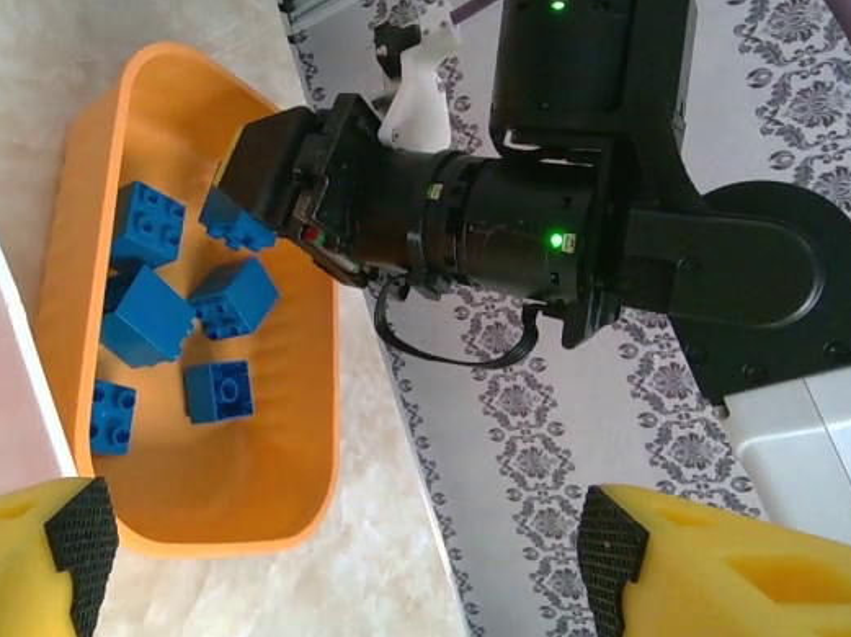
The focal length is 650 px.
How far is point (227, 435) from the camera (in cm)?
37.6
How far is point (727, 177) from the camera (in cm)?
46.9
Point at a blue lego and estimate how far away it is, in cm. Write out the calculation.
Location: (234, 298)
Opposite edges: (200, 319), (270, 280)
Apparent span = √((270 - 200)² + (319 - 280)²) = 80 px
Actual span ≈ 4.7 cm
Depth = focal length · actual span / apparent span = 650 · 4.7 / 80 = 38.2 cm
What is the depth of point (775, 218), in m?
0.198
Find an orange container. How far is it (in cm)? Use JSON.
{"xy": [242, 485], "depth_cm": 36.6}
